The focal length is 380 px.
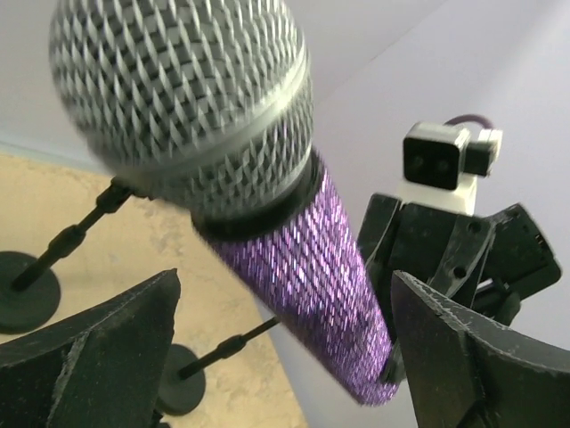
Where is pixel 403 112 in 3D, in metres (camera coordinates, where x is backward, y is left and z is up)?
(-0.804, -0.254, 0.215)

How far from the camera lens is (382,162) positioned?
2.674 feet

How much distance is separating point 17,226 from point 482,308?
596mm

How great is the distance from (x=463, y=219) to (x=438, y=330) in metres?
0.172

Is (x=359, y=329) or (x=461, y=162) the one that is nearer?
(x=359, y=329)

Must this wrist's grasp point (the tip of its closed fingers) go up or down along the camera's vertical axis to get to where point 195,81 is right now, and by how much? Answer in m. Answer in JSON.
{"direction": "up", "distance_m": 0.047}

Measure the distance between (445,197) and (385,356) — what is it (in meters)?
0.137

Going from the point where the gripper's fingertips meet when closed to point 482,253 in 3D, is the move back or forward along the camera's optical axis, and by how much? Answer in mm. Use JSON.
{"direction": "forward", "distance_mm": 87}

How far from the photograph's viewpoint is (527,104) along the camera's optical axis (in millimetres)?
682

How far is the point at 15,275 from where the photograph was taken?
19.53 inches

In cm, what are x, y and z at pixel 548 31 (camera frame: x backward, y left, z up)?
(-68.1, -48.9, 33.9)

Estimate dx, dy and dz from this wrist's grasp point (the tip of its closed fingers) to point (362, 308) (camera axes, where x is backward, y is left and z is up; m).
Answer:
(0.000, -0.030, -0.011)

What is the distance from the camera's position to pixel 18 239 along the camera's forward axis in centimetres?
54.3

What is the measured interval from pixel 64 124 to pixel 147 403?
65.4 centimetres

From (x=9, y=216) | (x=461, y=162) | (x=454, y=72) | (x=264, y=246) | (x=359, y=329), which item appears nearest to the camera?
(x=264, y=246)

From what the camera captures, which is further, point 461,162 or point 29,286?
point 29,286

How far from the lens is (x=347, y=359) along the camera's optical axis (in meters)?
0.167

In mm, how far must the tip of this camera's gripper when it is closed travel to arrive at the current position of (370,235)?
136

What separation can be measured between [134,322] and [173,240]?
713 millimetres

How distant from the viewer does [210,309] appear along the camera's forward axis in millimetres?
770

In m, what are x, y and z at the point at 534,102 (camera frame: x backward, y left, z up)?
(-0.677, -0.460, 0.206)

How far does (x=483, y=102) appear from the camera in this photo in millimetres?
724

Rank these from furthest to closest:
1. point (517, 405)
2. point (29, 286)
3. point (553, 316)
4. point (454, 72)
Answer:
1. point (454, 72)
2. point (553, 316)
3. point (29, 286)
4. point (517, 405)

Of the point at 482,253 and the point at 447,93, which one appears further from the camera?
the point at 447,93

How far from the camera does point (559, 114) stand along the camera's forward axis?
65.2 centimetres

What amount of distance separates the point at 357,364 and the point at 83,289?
525mm

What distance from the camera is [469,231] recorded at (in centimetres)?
24.2
